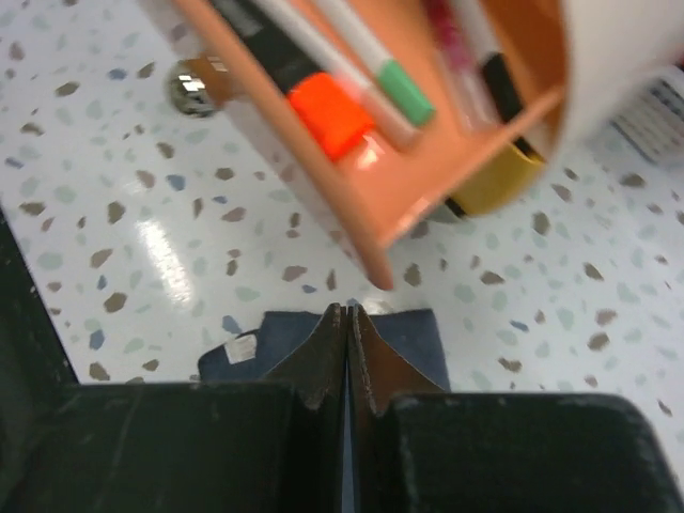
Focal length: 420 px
Query: Give the depth of the surface at (51, 25) relative to the camera. No need to be exact.
Result: 389 millimeters
Query: Estimate the camera's range to the surface at (381, 228). No need to be exact.
Result: 179 millimeters
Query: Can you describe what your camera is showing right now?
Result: My dark gripper is over a piece of dark blue fabric on a white speckled surface, with an orange container holding marker-like items above it.
Query: How far into the scene is the surface at (255, 248), counting from the camera? No need to be exact.
Result: 357 millimeters
Query: whether the marker located at (326, 112) is farther from the viewer than the surface at (151, 94)
(Y/N)
Result: N
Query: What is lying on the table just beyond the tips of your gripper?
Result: A piece of dark blue fabric
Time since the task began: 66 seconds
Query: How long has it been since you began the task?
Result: 66 seconds
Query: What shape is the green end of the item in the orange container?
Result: Cylindrical
